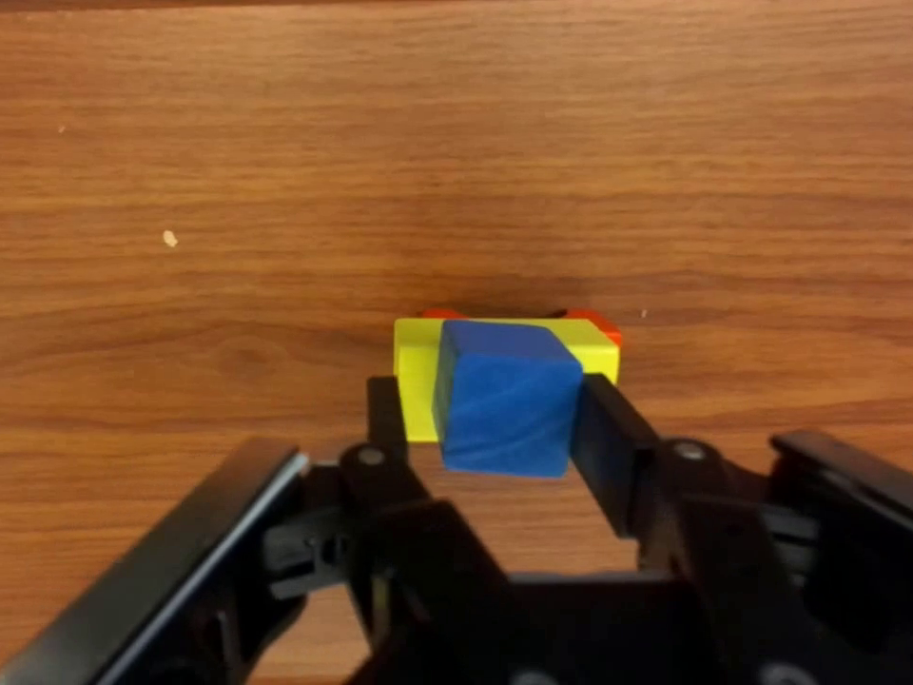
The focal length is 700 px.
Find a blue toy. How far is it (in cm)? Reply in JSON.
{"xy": [511, 374], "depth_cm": 16.2}
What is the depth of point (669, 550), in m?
0.105
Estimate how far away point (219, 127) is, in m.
0.235
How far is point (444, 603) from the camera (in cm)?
8.3
